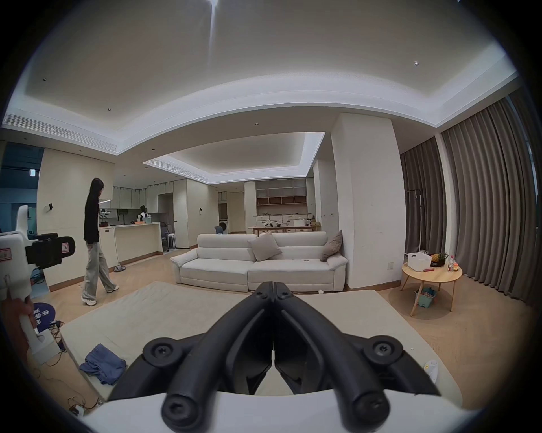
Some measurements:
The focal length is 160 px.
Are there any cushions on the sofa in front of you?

Yes, there are.

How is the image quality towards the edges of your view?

The edges are dark and strongly curved, as with a fisheye lens.

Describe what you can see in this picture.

A black gripper points into a spacious living area with a pale sofa, a large light rug, a small wooden table by the curtains, and a person standing on the left near a kitchen area.

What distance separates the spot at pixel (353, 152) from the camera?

approx. 1.68 metres

